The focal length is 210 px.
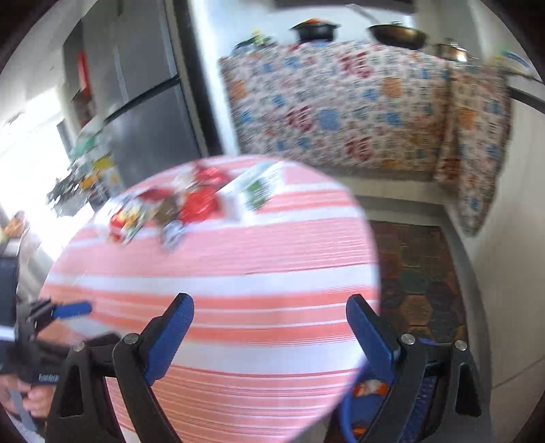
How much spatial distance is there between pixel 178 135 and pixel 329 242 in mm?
1005

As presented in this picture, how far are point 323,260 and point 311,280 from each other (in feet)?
0.108

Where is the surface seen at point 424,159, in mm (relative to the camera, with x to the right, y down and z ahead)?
(686, -330, 686)

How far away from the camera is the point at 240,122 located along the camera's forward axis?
0.852m

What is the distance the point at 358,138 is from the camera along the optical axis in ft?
2.432

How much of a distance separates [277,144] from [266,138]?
0.056m

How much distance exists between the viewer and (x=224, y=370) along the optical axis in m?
0.161

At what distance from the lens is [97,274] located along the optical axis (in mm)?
279

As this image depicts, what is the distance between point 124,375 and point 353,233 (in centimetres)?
27.8

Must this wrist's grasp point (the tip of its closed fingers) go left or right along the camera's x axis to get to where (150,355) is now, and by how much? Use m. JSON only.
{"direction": "left", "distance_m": 0.046}

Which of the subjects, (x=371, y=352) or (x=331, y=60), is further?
(x=331, y=60)

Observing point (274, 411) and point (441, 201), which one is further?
point (441, 201)

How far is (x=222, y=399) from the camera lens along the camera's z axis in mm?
139

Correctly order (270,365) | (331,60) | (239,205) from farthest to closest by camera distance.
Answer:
(331,60) → (239,205) → (270,365)

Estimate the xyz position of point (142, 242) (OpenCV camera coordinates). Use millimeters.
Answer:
(-228, 14, 330)

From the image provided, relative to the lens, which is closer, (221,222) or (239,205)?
(239,205)

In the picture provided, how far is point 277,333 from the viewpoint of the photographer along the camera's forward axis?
0.184 m

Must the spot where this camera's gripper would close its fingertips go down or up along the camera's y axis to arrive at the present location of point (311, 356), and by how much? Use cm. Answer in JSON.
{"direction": "down", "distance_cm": 7.2}

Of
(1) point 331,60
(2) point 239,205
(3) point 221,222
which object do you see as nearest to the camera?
(2) point 239,205

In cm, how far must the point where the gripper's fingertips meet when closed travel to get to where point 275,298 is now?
9.2

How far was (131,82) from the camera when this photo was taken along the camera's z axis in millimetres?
740

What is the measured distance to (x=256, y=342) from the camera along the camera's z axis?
180mm

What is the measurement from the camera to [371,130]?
69.7cm

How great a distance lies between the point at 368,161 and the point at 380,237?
343 millimetres

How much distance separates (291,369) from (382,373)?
11.7cm

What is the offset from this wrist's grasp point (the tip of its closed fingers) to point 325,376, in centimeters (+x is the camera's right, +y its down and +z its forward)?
(4.8, 8.5, 1.6)

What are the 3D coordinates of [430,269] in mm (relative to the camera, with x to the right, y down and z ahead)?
(671, 143, 672)
